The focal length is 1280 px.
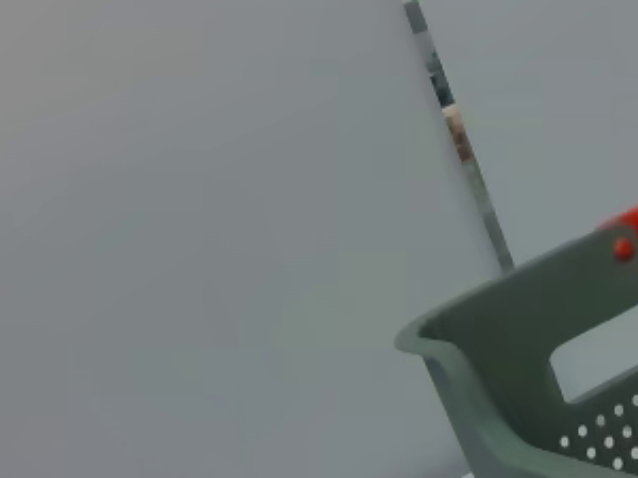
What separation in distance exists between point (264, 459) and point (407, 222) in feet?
0.65

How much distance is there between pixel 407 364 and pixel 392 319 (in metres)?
0.04

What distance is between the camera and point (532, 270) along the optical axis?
523 mm

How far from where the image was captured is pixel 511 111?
0.89 m

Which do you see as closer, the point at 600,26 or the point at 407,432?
the point at 600,26

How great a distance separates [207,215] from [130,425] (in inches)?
5.97

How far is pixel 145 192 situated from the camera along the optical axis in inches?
34.06

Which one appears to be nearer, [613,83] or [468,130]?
[613,83]

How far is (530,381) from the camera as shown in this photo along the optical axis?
0.52 m

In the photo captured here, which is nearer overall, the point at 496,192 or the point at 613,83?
the point at 613,83

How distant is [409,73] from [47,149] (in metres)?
0.26

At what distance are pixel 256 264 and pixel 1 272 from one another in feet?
0.55

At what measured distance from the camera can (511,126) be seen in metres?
0.89

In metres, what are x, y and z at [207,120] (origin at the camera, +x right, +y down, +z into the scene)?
(-0.075, -0.080, 0.875)

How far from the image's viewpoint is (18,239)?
843 millimetres

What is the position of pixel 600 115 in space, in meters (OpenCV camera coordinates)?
(0.178, -0.078, 0.817)

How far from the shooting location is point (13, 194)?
842 millimetres

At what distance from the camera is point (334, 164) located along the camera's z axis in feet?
2.96

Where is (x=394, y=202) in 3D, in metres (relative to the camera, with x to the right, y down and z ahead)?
(0.054, -0.026, 0.914)

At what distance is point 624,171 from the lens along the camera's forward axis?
816 mm

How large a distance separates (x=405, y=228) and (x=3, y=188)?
0.28 meters
